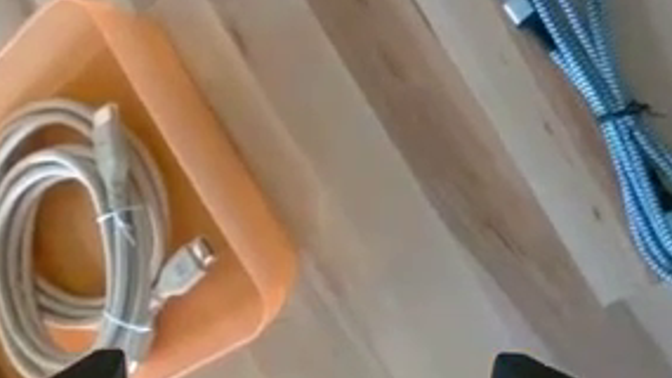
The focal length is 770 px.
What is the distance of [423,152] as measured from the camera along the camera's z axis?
0.38 metres

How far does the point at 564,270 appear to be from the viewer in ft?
1.21

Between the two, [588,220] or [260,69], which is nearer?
[588,220]

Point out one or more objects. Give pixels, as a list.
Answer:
- grey braided cable (621, 119)
- cream cable (78, 225)

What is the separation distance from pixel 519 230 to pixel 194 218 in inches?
6.65

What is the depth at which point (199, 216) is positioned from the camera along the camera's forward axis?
0.41 metres

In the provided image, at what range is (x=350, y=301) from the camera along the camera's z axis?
0.41 meters

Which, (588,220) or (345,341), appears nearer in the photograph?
(588,220)

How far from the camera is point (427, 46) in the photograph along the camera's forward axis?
372 millimetres

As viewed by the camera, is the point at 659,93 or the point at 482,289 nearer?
the point at 659,93

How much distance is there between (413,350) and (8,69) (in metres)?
0.26

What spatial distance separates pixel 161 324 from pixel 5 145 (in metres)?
0.14

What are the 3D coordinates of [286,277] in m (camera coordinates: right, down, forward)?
(-0.026, 0.045, 0.387)

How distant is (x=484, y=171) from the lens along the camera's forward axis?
0.37 metres

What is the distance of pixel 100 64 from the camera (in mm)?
415

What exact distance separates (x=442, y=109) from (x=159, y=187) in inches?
6.04

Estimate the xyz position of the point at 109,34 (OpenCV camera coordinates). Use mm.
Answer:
(-106, -72, 354)

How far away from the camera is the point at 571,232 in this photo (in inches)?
14.38
